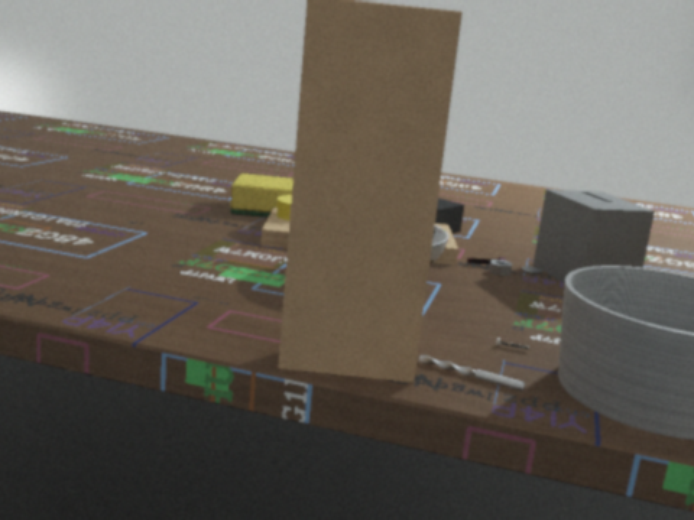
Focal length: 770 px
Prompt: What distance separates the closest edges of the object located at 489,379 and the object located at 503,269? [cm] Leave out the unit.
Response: 23.5

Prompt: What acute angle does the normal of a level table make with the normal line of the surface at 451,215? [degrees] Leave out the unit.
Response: 89

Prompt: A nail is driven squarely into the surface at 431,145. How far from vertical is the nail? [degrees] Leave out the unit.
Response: 90

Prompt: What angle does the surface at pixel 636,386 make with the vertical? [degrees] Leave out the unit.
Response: 6

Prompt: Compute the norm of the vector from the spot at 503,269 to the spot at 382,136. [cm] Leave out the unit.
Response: 32.2

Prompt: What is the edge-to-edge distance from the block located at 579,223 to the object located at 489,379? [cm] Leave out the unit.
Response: 24.2

